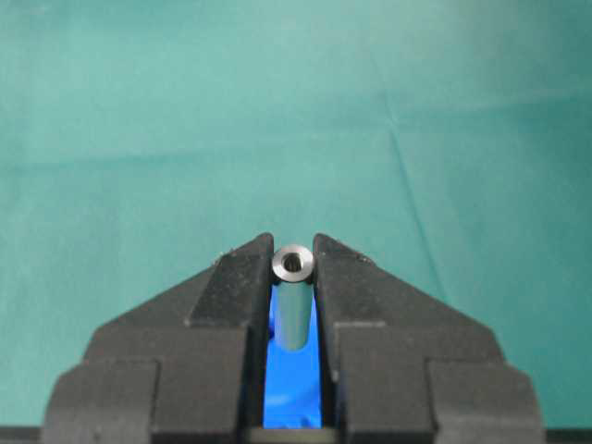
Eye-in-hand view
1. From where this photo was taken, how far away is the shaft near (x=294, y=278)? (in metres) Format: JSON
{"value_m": 0.138}
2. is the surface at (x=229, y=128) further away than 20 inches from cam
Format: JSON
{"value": false}
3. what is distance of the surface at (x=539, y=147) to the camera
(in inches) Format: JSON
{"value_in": 13.6}
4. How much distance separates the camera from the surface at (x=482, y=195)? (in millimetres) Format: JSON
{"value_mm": 327}
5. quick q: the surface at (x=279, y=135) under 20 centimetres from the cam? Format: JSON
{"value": false}
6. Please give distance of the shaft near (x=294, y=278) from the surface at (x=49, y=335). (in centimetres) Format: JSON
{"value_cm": 19.1}
